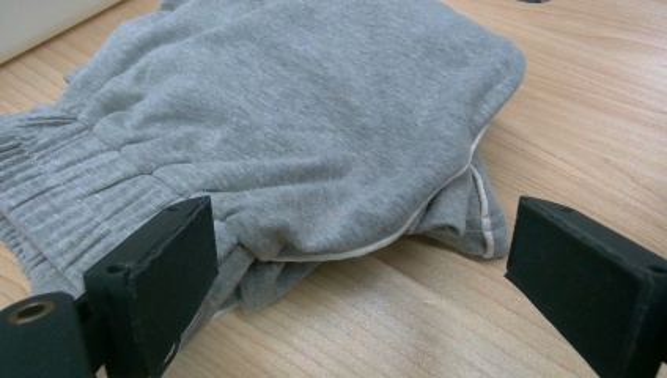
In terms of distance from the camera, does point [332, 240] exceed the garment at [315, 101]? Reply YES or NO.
NO

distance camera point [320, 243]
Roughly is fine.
About 12 centimetres

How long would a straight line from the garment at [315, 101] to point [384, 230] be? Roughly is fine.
About 7 centimetres

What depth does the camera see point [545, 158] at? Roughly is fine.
About 19 centimetres

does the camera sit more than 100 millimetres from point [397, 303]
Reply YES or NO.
YES

